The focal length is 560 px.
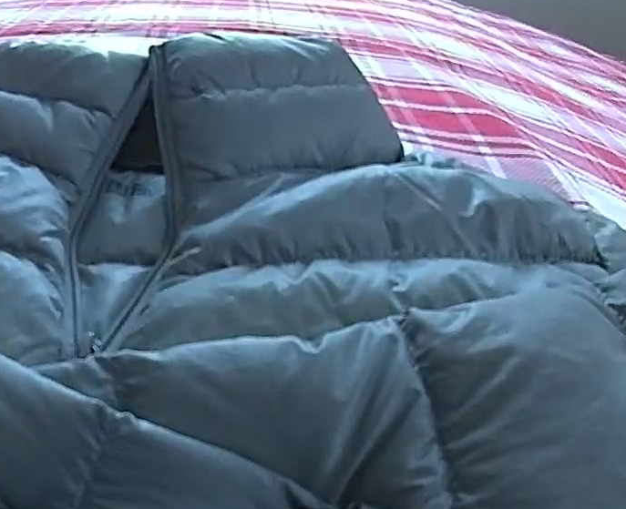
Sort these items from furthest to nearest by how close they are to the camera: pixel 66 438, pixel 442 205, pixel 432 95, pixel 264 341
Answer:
pixel 432 95, pixel 442 205, pixel 264 341, pixel 66 438

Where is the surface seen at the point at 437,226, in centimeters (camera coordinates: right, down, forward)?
(4.0, -1.0, 17.8)

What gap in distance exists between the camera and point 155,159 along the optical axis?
0.200 m

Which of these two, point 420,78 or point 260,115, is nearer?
point 260,115

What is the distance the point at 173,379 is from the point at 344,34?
479 mm

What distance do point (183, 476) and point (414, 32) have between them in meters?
0.595

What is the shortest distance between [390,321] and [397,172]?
0.070 meters

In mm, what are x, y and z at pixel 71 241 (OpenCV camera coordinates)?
(-74, -6, 163)

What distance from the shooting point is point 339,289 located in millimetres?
147

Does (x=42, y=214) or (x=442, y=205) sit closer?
(x=42, y=214)

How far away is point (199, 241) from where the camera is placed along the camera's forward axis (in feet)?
0.539

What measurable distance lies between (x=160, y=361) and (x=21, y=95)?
14.4cm

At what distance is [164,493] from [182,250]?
8.0 cm

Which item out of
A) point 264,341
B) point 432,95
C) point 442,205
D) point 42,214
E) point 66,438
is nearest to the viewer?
point 66,438

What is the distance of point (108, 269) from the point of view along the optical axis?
0.164 meters

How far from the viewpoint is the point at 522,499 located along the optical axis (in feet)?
0.367

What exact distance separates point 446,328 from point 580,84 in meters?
0.632

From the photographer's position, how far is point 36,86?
19.8 centimetres

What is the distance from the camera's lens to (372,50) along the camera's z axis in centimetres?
47.6

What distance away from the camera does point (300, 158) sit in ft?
0.665

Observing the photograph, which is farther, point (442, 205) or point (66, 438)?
point (442, 205)

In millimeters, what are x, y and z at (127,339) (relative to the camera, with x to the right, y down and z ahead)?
(-47, 21, 135)

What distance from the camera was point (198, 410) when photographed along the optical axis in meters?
0.111
